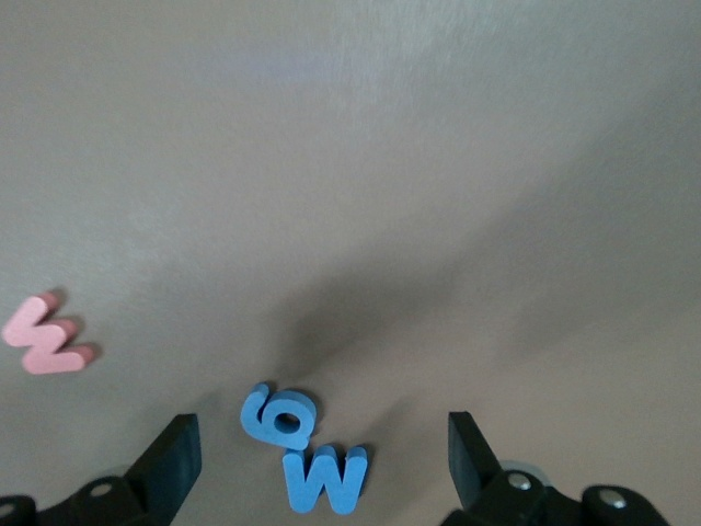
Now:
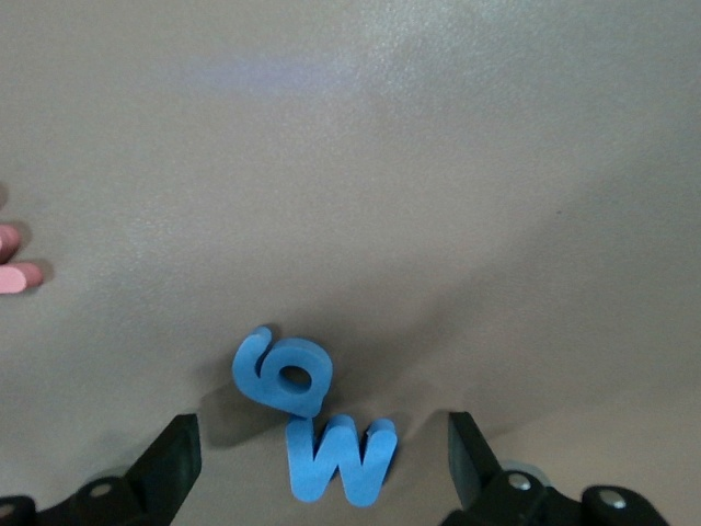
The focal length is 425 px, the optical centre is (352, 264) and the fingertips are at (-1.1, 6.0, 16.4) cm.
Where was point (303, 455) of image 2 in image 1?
[297, 478]
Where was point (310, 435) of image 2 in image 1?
[302, 462]
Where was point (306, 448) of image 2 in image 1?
[299, 473]
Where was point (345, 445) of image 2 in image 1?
[328, 469]
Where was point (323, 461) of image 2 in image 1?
[312, 482]
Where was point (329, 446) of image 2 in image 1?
[316, 471]
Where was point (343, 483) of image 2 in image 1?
[329, 498]
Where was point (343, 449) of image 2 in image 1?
[327, 473]
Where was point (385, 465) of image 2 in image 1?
[359, 482]
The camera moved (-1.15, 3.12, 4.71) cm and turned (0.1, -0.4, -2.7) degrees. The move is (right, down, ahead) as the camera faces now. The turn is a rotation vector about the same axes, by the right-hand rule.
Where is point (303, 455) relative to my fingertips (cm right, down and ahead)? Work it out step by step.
In image 1: (297, 478)
Lens distortion: small, but the point shifts too little to triangulate reliably
Depth by eye ≈ 14.6 cm
Right of the camera = (x - centre x) · depth / focal length = (303 - 352) · 14.6 / 425 = -1.7 cm
Down from the camera = (y - centre y) · depth / focal length = (455 - 264) · 14.6 / 425 = 6.6 cm
From the fingertips = (right, down, depth) - fingertips = (-1.7, 6.6, 14.6) - (-1.1, 6.0, 16.4) = (-0.6, 0.6, -1.8) cm
Between the fingers? yes
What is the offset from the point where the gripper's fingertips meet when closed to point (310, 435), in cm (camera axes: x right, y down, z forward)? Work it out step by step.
In image 1: (302, 462)
Lens distortion: small, but the point shifts too little to triangulate reliably
Depth by eye ≈ 14.5 cm
Right of the camera = (x - centre x) · depth / focal length = (310 - 352) · 14.5 / 425 = -1.4 cm
Down from the camera = (y - centre y) · depth / focal length = (435 - 264) · 14.5 / 425 = 5.8 cm
From the fingertips = (right, down, depth) - fingertips = (-1.4, 5.8, 14.5) - (-1.1, 6.0, 16.4) = (-0.3, -0.2, -1.9) cm
Between the fingers? yes
